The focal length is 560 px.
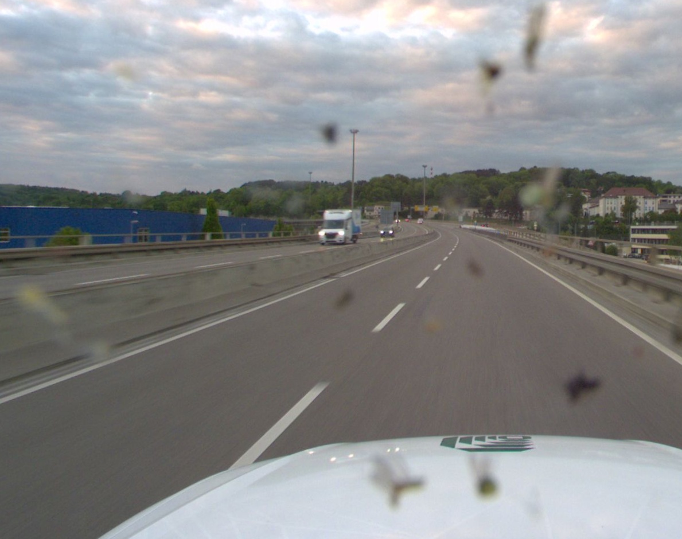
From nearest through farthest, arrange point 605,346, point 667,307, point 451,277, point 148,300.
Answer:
point 605,346, point 667,307, point 148,300, point 451,277

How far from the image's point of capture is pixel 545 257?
23.3 metres

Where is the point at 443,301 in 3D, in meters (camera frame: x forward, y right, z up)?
(11.43, 2.18, -0.67)

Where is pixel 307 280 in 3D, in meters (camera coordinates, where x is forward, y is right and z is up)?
(16.91, -0.78, -0.29)

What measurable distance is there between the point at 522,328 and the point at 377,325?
2.32 m

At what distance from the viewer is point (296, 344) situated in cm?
793

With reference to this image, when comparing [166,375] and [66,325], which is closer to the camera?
[166,375]

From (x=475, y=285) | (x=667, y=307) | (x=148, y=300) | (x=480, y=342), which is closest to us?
(x=480, y=342)

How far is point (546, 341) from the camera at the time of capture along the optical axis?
23.1 feet

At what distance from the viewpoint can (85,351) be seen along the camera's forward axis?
801 centimetres

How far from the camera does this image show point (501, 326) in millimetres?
8299

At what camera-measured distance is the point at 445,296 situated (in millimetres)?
12412

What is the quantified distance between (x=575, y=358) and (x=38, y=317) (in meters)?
6.75

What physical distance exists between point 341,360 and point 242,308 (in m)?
5.56

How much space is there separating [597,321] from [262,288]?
28.2 feet

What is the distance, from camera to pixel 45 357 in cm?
761

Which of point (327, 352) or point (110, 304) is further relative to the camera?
point (110, 304)

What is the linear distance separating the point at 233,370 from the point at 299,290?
838cm

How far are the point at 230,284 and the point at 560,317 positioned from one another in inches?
300

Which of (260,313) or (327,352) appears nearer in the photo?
(327,352)

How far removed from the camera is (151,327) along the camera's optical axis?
9612 mm

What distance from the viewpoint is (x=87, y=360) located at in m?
7.71

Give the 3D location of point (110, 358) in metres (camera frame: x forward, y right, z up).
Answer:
(7.79, -2.64, -1.04)
